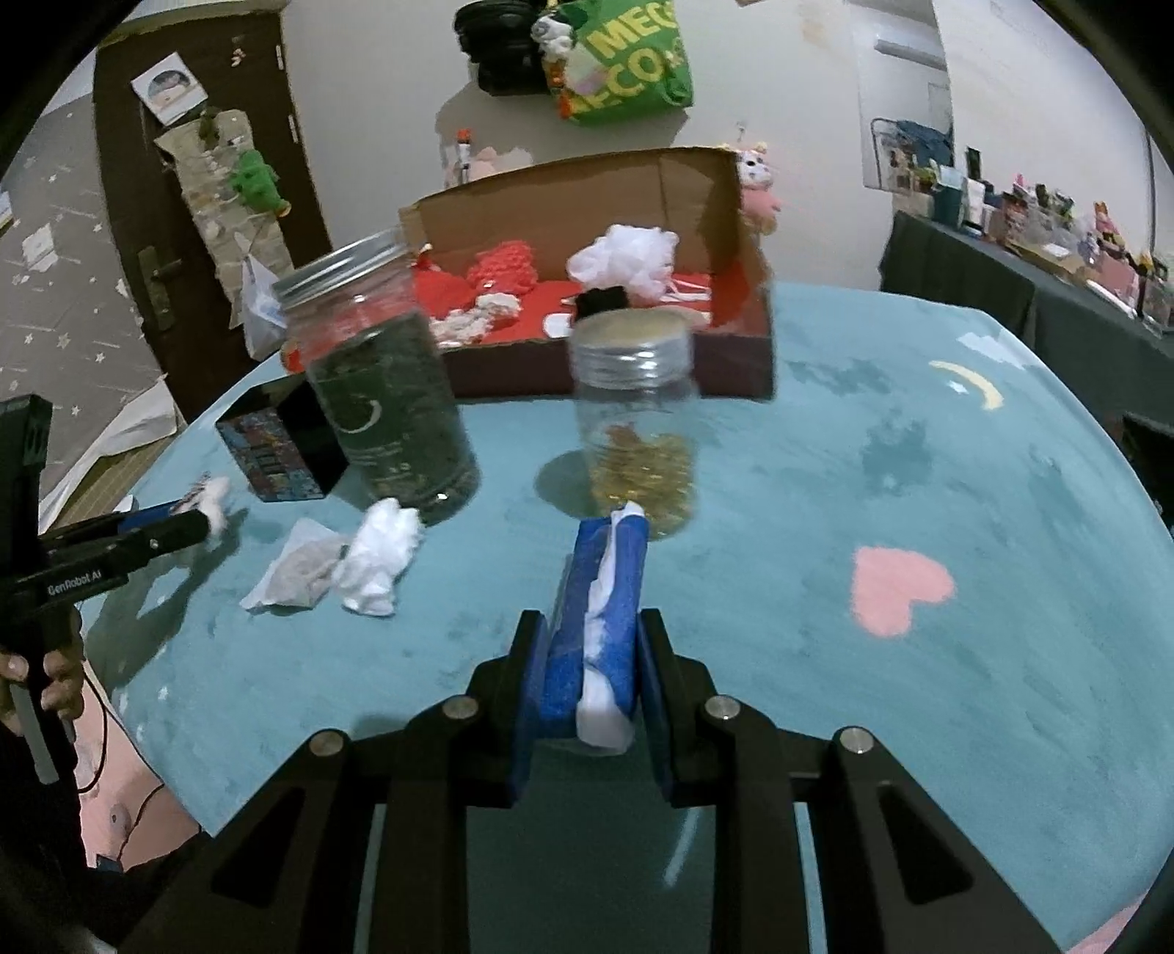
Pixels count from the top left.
1. If the photo were rotated 180 degrees, which side of the metal lid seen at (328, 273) would the pink heart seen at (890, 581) be on, left or right?
Left.
2. If a person has spotted the pink heart, is looking leftward in the picture the right advice for finding the metal lid?
Yes.
